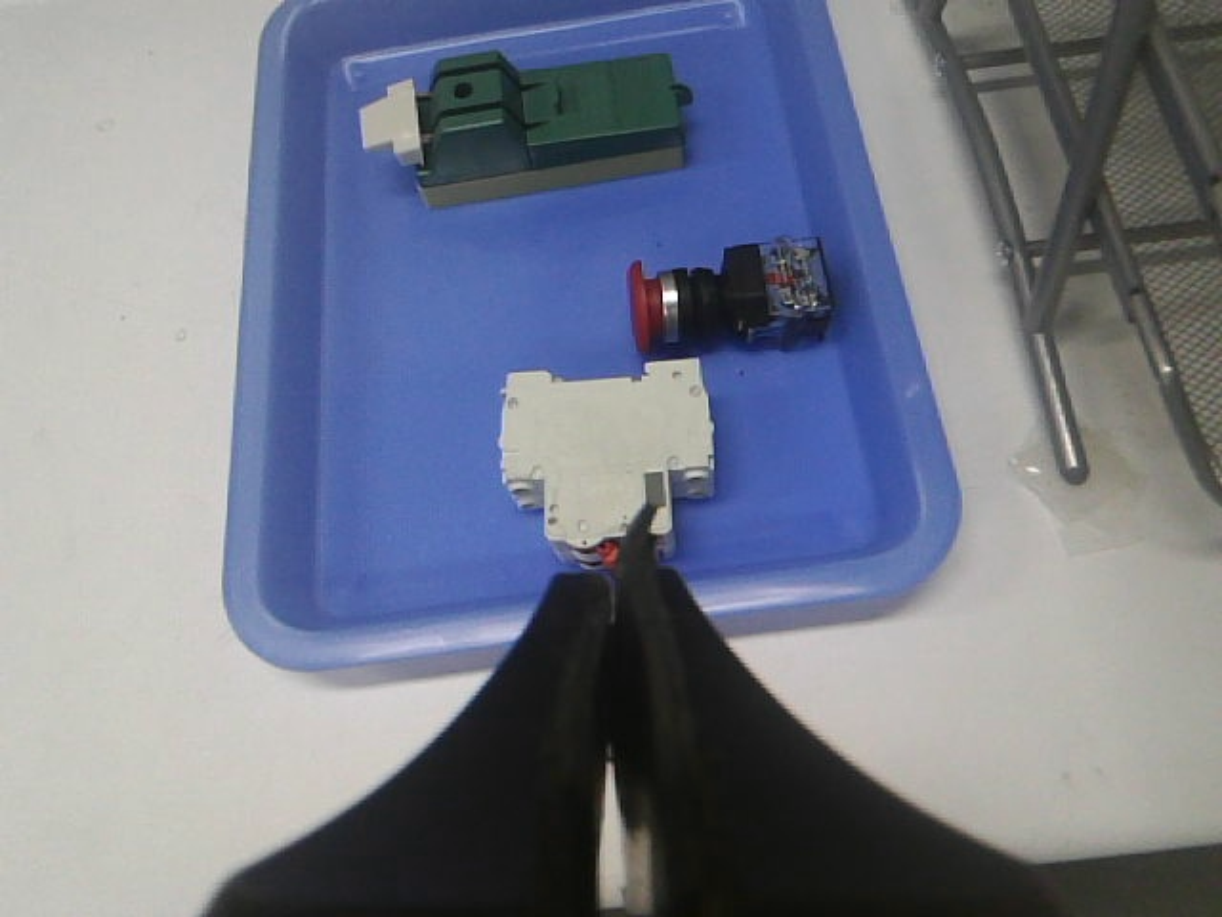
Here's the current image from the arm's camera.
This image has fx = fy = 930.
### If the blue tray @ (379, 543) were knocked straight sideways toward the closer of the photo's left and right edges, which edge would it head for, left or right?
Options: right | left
left

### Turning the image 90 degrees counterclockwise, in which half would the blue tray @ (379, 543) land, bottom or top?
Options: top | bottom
bottom

